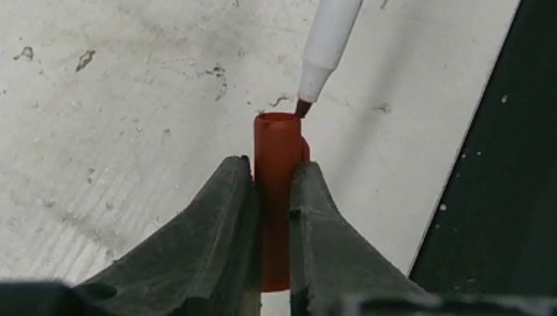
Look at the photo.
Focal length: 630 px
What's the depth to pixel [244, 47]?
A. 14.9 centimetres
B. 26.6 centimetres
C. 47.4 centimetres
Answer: B. 26.6 centimetres
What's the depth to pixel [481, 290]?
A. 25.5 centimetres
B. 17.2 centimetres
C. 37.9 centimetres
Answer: A. 25.5 centimetres
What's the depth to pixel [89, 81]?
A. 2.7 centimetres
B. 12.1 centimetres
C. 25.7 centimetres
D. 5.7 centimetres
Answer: C. 25.7 centimetres
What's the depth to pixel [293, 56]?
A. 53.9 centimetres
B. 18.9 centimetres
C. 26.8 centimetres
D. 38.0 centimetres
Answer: C. 26.8 centimetres
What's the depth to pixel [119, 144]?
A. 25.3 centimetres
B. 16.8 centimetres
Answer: A. 25.3 centimetres
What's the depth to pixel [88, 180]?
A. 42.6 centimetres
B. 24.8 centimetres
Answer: B. 24.8 centimetres
